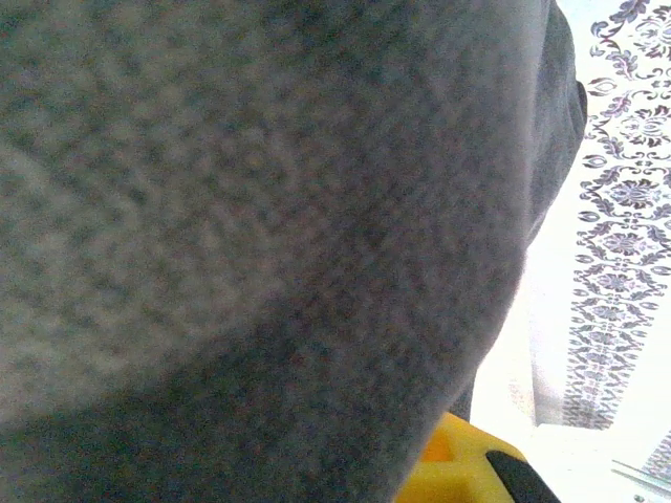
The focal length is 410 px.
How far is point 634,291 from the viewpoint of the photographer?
14.71 inches

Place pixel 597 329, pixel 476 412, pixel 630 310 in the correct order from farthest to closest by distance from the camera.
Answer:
pixel 597 329 > pixel 630 310 > pixel 476 412

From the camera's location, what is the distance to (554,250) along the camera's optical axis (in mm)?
376

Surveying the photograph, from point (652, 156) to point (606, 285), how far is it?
162mm

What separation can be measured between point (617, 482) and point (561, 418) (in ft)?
0.718

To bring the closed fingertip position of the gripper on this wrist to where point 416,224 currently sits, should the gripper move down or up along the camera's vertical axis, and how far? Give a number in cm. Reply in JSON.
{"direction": "up", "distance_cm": 3.8}

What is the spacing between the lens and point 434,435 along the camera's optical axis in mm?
66

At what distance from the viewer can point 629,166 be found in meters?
0.273

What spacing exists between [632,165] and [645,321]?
0.211 m

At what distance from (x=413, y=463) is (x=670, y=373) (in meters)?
0.555

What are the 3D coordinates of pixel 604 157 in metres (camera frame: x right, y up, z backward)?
(0.187, 0.066, -0.276)

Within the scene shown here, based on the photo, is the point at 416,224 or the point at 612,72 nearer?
the point at 416,224

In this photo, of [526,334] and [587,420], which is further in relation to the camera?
[587,420]

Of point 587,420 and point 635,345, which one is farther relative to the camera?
point 587,420

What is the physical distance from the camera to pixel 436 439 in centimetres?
6.6

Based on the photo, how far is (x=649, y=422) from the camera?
1.926 feet

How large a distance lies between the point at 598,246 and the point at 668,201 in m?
0.072

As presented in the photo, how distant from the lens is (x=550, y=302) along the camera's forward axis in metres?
0.447

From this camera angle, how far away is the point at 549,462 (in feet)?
2.287

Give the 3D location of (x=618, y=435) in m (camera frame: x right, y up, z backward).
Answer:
(0.483, -0.301, -0.680)

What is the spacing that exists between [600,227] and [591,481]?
2.441 ft

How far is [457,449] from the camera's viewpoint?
6.4cm

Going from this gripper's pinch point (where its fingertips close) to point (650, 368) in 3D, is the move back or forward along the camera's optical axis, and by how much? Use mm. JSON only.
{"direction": "forward", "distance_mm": 373}

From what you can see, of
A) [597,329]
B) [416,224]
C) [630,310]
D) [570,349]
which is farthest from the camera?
[570,349]

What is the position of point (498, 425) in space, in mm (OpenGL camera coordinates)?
(177, -178, -426)

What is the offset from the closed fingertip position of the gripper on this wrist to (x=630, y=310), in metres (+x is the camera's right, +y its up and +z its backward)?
(0.294, -0.020, -0.304)

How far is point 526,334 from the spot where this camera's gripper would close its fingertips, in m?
0.429
